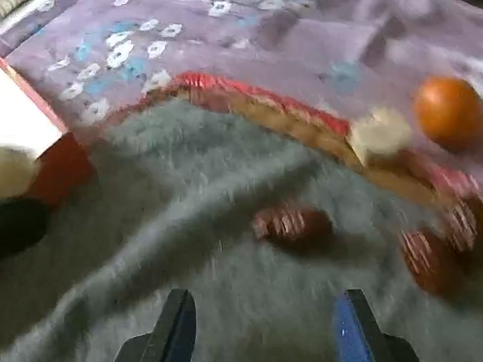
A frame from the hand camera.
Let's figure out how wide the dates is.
0.018 meters
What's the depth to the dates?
0.165 meters
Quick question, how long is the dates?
0.032 meters
